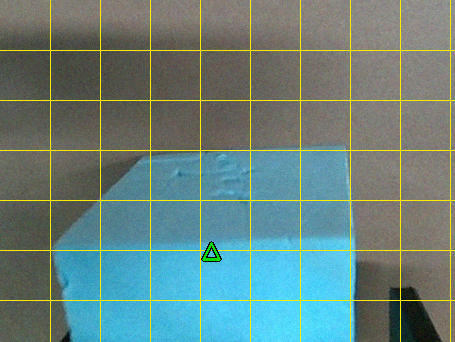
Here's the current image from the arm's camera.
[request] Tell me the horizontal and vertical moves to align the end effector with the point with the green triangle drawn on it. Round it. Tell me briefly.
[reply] Shift 0.01 m to the left and 0.04 m up.
